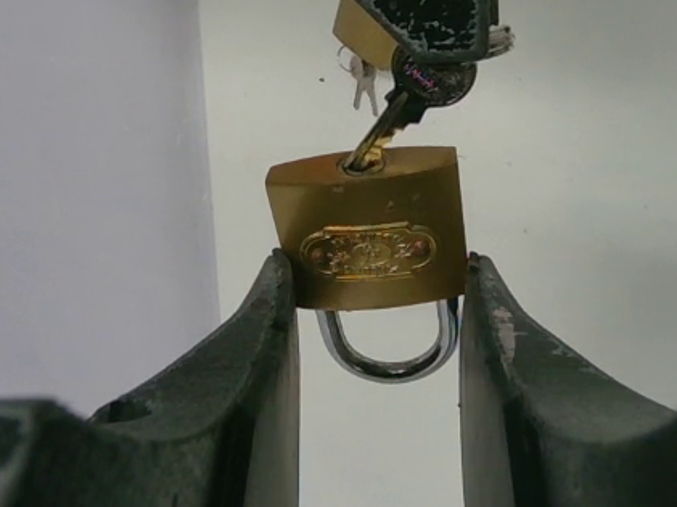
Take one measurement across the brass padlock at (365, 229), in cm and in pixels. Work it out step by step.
Real span ≈ 3.6 cm
Edge pixels: (278, 239), (462, 220)
Apparent span = √((462 - 278)² + (239 - 220)²) = 185 px
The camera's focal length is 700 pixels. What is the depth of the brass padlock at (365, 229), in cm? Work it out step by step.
Distance from the camera = focal length · real span / apparent span = 700 · 3.6 / 185 = 13.6 cm
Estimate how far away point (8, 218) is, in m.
0.666
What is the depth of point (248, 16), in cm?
65.8
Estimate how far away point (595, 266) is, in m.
0.411
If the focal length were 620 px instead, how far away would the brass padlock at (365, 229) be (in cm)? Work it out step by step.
Distance from the camera = focal length · real span / apparent span = 620 · 3.6 / 185 = 12.1 cm
